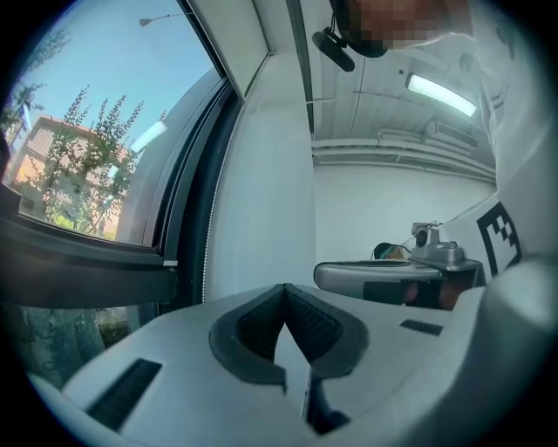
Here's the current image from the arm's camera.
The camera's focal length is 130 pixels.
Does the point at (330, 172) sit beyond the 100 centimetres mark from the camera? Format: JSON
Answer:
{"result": true}
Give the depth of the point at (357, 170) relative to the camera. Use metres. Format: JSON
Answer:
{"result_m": 1.801}
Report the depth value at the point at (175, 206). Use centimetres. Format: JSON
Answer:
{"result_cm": 22.3}
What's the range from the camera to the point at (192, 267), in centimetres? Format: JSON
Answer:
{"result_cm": 22.6}
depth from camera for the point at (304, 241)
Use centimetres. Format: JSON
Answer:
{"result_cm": 22.5}
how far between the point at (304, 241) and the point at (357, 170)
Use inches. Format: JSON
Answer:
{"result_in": 83.5}
